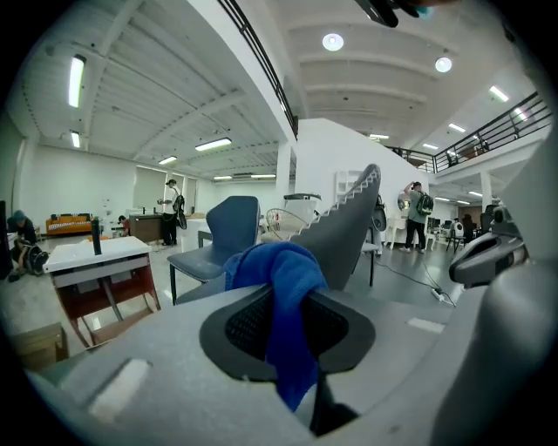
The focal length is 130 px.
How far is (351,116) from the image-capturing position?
5126mm

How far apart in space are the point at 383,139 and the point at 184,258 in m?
9.610

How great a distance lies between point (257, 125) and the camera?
8.194 ft

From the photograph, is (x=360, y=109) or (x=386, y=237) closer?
(x=386, y=237)

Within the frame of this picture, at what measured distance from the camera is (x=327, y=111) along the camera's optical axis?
5.132 metres

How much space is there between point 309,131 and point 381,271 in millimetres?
3843

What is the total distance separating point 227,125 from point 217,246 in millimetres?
2869

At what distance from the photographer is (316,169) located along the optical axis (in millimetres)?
3337

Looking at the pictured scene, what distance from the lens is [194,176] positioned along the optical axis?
4.713 meters

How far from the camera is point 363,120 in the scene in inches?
204.61

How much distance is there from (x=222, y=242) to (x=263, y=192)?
4.274 metres

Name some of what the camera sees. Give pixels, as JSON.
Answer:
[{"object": "cloth", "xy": [283, 296]}]

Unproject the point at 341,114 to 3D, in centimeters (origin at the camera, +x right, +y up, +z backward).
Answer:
(304.8, 531.9, -518.6)

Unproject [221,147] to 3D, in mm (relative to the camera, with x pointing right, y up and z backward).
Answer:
(-1803, 2219, -3506)

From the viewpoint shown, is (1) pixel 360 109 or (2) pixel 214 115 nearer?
(2) pixel 214 115

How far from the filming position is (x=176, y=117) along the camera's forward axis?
186.2 centimetres

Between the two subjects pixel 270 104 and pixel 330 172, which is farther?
pixel 330 172

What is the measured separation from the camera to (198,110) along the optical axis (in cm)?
175.4
